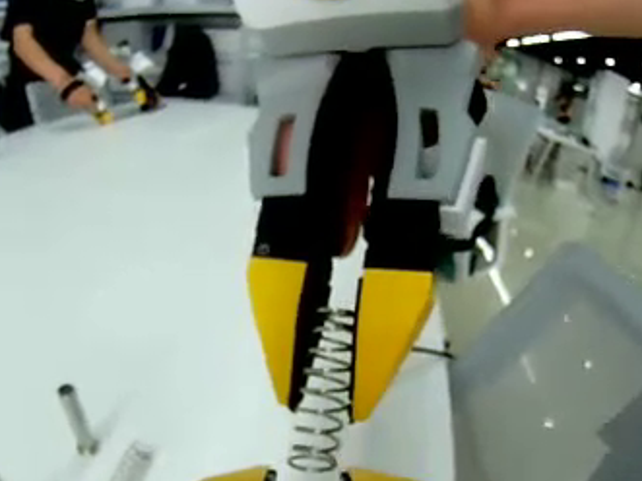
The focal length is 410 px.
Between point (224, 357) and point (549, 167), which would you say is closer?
point (224, 357)

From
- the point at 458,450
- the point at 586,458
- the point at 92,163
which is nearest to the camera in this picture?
the point at 586,458

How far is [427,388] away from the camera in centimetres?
31.8

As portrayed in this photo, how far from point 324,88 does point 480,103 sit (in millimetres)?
57

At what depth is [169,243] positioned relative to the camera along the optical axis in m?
0.481

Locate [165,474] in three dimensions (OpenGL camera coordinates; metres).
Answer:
(-0.095, -0.142, -0.211)

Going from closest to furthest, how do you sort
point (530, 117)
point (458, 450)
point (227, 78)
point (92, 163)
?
point (458, 450)
point (92, 163)
point (530, 117)
point (227, 78)

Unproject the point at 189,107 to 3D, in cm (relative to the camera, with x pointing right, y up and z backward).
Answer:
(-49.6, 51.7, -146.8)

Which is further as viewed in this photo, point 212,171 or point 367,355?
point 212,171

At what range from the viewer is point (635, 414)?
7.47 inches

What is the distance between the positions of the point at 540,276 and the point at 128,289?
382 millimetres

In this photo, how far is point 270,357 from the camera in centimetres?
12.3

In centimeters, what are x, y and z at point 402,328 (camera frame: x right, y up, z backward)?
(2.3, -2.4, -11.1)

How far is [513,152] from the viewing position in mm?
1138

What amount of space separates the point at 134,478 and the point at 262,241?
0.184 metres

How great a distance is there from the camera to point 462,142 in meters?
0.121

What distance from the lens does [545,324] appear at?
286 millimetres

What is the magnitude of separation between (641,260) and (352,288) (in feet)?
13.762

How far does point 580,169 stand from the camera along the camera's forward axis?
4.760 m

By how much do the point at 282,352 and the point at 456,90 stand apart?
0.102 m

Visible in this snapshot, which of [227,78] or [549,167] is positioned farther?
[549,167]

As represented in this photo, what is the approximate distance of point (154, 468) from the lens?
0.698 feet

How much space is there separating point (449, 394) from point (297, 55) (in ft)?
0.932
